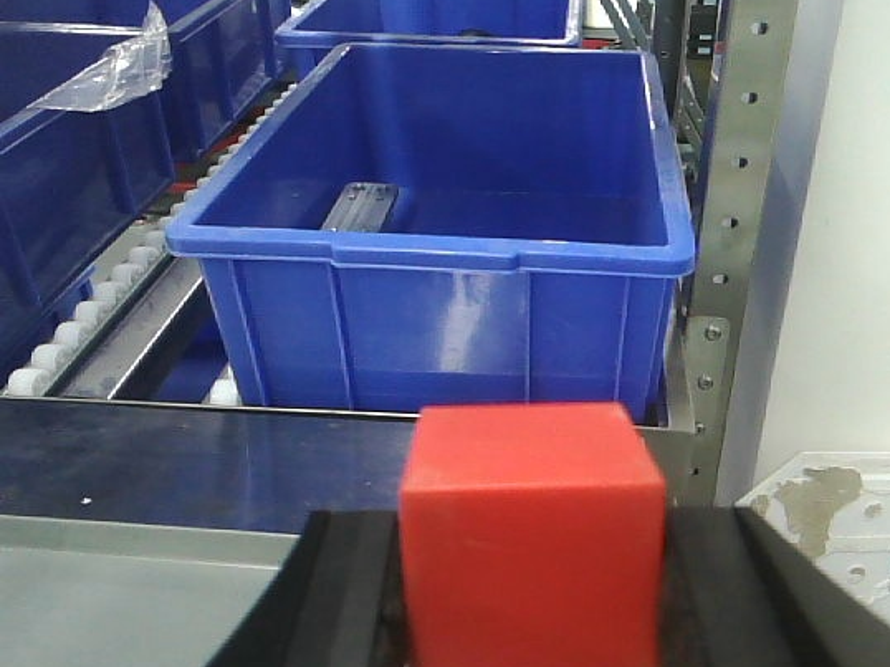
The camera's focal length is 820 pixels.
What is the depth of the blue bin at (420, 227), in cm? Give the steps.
Physical size ≈ 34.4 cm
Edges: (174, 218), (693, 238)
Apparent size = √((693 − 174)² + (238 − 218)²) = 519 px
Distance from the camera = focal length × physical size / apparent size = 820 × 34.4 / 519 = 54.4 cm
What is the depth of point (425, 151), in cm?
94.9
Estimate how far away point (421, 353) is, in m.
0.586
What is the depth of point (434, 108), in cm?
92.3
